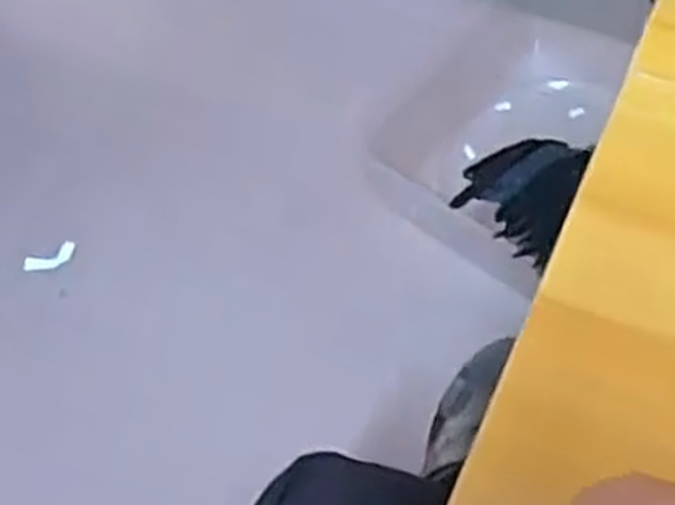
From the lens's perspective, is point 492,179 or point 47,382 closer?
point 492,179

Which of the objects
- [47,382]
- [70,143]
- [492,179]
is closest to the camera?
[492,179]

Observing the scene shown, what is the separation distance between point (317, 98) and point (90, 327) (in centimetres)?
36.4

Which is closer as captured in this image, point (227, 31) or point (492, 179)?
point (492, 179)

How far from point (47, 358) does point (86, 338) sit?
0.040 meters

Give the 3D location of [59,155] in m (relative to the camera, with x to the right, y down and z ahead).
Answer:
(-0.303, -0.109, 1.212)

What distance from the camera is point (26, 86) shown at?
1.270m

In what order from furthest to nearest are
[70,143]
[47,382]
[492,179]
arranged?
1. [70,143]
2. [47,382]
3. [492,179]

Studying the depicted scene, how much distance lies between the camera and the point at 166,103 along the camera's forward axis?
1239 mm

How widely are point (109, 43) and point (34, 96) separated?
0.348 feet

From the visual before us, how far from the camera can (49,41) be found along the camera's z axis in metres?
1.316

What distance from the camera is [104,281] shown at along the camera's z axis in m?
1.144

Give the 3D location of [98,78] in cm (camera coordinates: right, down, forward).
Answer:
(-27.4, -20.3, 126.3)

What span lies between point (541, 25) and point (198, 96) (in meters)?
0.406

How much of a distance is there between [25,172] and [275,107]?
0.280 meters

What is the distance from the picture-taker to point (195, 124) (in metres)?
1.230

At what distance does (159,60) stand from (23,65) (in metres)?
0.163

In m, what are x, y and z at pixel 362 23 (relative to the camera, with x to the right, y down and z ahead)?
(0.030, -0.275, 1.262)

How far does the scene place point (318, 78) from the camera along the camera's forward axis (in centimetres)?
126.3

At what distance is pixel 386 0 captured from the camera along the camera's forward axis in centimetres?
126.3

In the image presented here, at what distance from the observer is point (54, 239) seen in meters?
1.162

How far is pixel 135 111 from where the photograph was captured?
1241 millimetres
